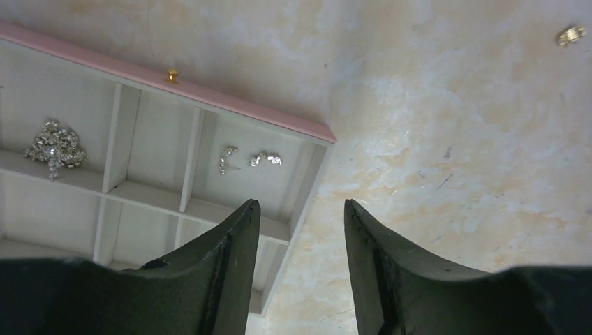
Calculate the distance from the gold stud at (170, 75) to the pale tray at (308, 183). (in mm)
115 millimetres

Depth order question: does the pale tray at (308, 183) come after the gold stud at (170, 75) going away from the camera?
yes

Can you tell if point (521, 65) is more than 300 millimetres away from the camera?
no

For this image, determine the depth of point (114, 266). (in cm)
24.5 centimetres

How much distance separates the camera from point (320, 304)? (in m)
0.290 metres

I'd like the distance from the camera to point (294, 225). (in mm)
224 millimetres

